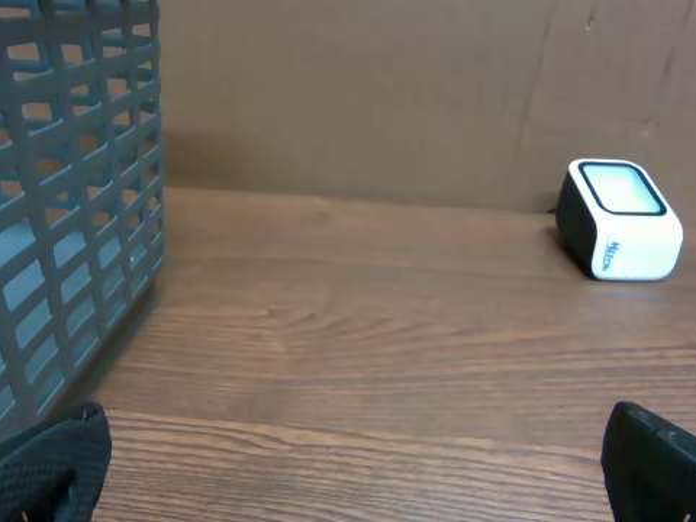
[INFO] the basket at column 15, row 205 distance from the scanner at column 621, row 218: 48.2 cm
[INFO] range to the scanner at column 621, row 218: 45.5 cm
[INFO] true distance pixel column 580, row 440 to pixel column 587, row 457: 1.3 cm
[INFO] line length pixel column 351, row 492 to pixel column 532, row 276: 30.3 cm
[INFO] range pixel column 464, row 54 to pixel column 283, row 123: 23.0 cm
